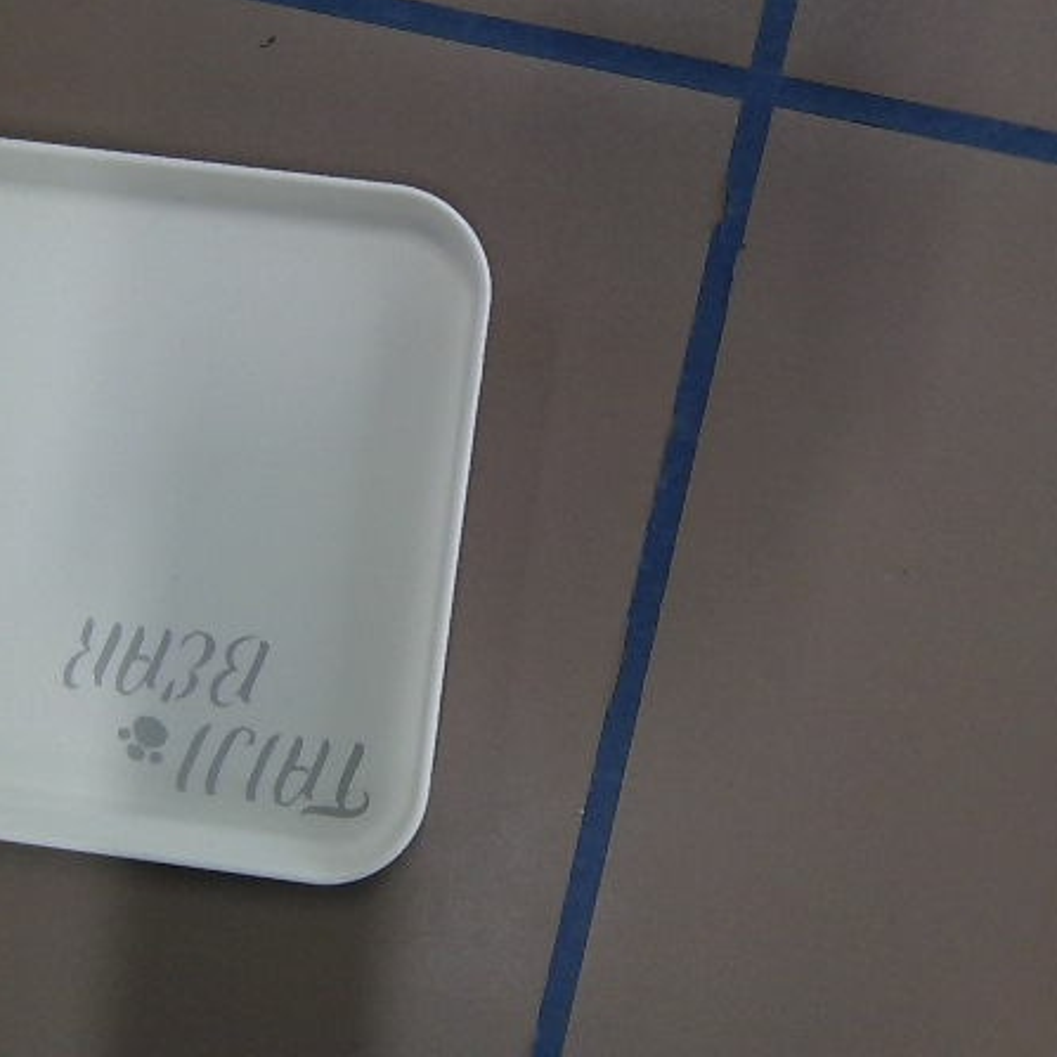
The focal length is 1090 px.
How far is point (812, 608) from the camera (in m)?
0.355
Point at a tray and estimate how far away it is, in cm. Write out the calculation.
Location: (114, 424)
Edges: (45, 843), (125, 155)
Size in the image = √((125 - 45)² + (843 - 155)²) = 693 px
Physical size ≈ 22.6 cm
Depth = focal length × physical size / size in the image = 1090 × 22.6 / 693 = 35.5 cm
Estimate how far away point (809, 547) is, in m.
0.354
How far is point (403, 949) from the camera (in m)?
0.360
